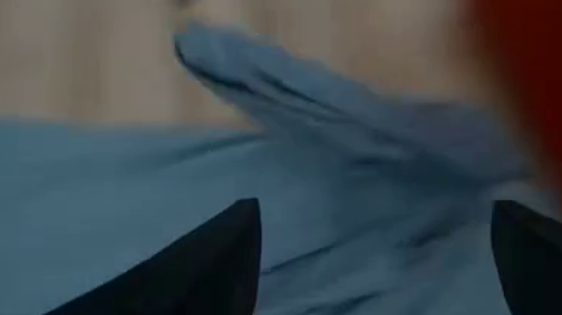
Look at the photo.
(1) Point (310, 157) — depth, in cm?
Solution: 38.4
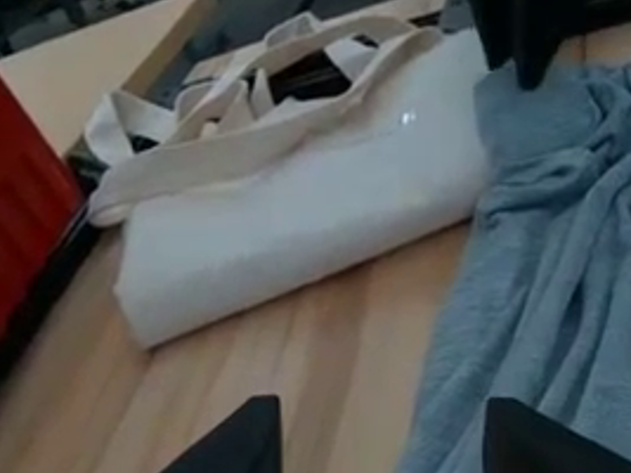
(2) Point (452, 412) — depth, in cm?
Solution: 34.5
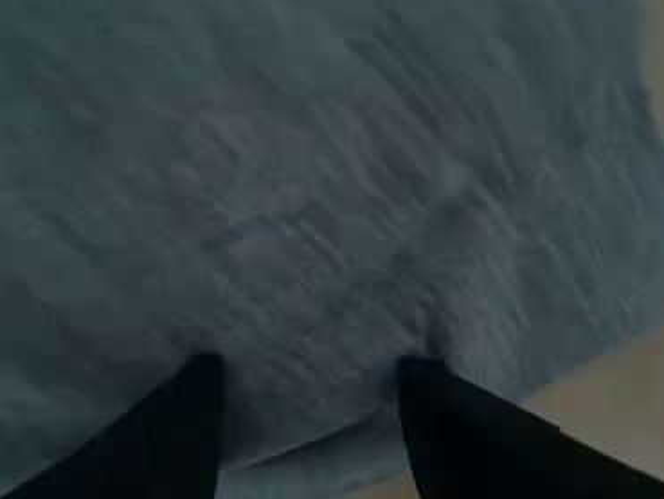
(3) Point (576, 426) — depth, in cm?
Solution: 14.2
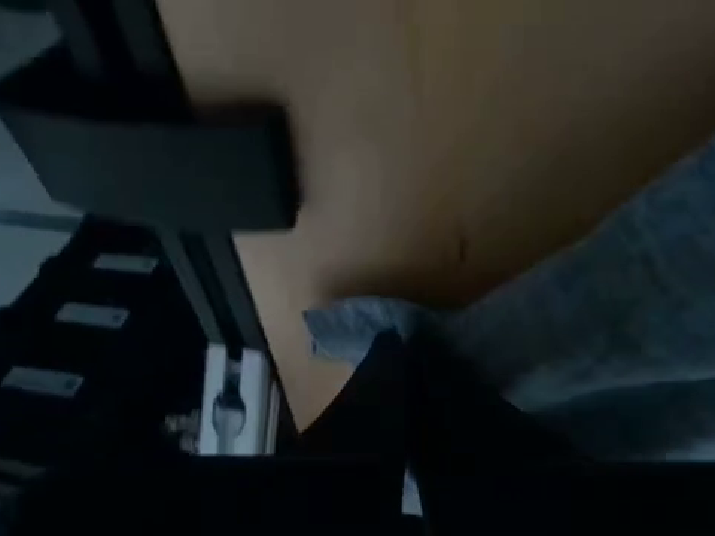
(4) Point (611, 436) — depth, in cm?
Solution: 11.8
